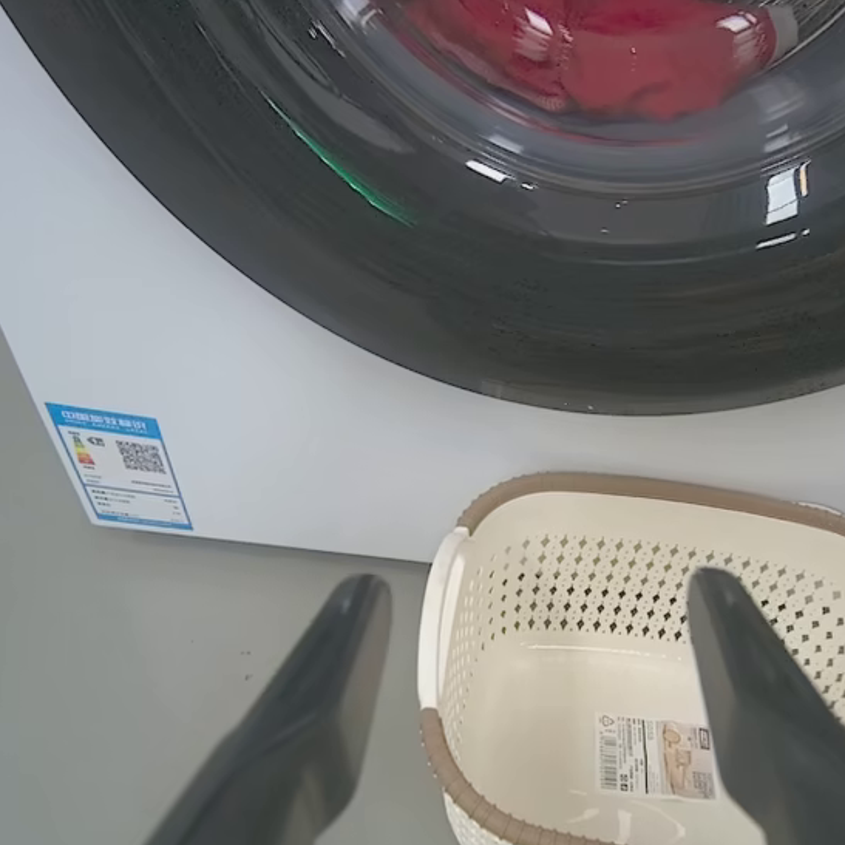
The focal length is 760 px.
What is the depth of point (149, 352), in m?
0.412
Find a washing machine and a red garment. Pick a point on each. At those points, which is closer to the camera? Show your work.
Washing machine: pixel (451, 212), depth ≈ 32.4 cm
Red garment: pixel (581, 34), depth ≈ 36.5 cm
Depths: 32.4 < 36.5
Closer: washing machine
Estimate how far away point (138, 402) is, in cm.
43.9
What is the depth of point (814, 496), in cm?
48.0
